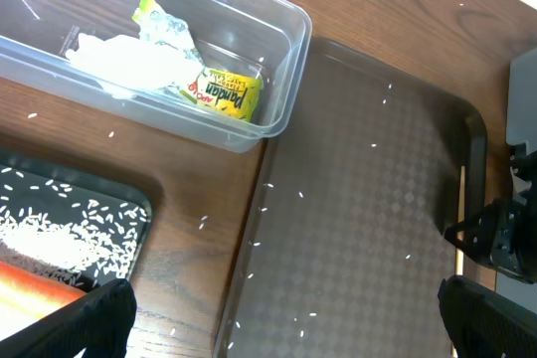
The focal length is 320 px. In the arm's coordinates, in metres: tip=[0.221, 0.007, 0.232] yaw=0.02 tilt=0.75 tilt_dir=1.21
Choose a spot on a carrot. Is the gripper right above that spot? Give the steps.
Carrot: at (33, 293)
Spot straight below the gripper: (207, 265)
Error right in the picture ≈ -0.133 m
Error up in the picture ≈ -0.021 m
Picture right, in the arm's axes = (cos(yaw), sin(yaw)) = (cos(0.02), sin(0.02)) = (1.000, 0.020)
Picture up, in the arm's axes = (-sin(yaw), cos(yaw)) = (-0.020, 1.000)
Move = error right × picture right + error up × picture up = -0.133 × (1.000, 0.020) + (-0.021) × (-0.020, 1.000) = (-0.133, -0.024) m
Target = tip + move = (0.221, 0.007) + (-0.133, -0.024) = (0.088, -0.017) m
Length of the move = √((-0.133)² + (-0.024)²) = 0.135 m
Lined up (within 0.02 m)? 0.135 ≥ 0.02, so no
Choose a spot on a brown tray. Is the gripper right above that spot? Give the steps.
Brown tray: at (382, 137)
Spot straight below the gripper: (207, 265)
Error right in the picture ≈ 0.205 m
Error up in the picture ≈ 0.157 m
Picture right, in the arm's axes = (cos(yaw), sin(yaw)) = (cos(0.02), sin(0.02)) = (1.000, 0.020)
Picture up, in the arm's axes = (-sin(yaw), cos(yaw)) = (-0.020, 1.000)
Move = error right × picture right + error up × picture up = 0.205 × (1.000, 0.020) + 0.157 × (-0.020, 1.000) = (0.202, 0.161) m
Target = tip + move = (0.221, 0.007) + (0.202, 0.161) = (0.423, 0.168) m
Length of the move = √(0.202² + 0.161²) = 0.258 m
Lined up (within 0.02 m)? 0.258 ≥ 0.02, so no
